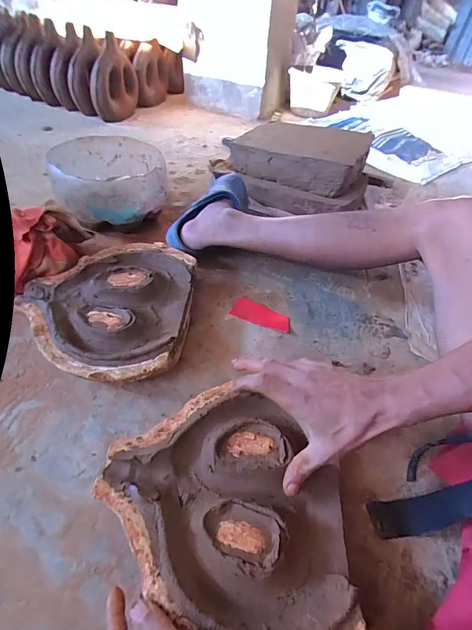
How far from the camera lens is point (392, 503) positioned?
401 millimetres

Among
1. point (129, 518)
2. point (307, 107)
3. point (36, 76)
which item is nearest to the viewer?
point (129, 518)

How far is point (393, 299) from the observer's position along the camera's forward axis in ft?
2.196

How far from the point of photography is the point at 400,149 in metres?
1.209

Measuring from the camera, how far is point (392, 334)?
60.4 cm

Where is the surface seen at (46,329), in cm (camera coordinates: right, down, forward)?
(-26.9, 2.0, 48.2)

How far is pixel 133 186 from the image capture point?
673 millimetres

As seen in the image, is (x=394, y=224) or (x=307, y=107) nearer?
(x=394, y=224)

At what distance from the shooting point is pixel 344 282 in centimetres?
69.2

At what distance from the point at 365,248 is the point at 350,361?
184 mm

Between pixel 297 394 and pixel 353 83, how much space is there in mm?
1805

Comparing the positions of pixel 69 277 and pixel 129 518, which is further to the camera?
pixel 69 277

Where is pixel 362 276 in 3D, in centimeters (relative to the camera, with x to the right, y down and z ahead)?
(25.9, -7.8, 70.3)

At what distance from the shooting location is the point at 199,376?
0.507 m

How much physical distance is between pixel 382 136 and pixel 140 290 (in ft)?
3.600

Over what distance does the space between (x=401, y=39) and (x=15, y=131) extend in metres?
2.343

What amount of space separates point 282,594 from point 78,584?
19.7 centimetres

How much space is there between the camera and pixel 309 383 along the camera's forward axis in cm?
36.7

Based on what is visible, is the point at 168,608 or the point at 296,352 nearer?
the point at 168,608

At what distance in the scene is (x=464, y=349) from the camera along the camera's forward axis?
33.8 centimetres

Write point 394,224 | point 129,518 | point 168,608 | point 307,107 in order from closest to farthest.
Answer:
point 168,608 → point 129,518 → point 394,224 → point 307,107

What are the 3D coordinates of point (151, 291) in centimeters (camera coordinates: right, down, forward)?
(-13.7, -3.7, 54.9)

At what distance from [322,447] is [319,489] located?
0.061 metres
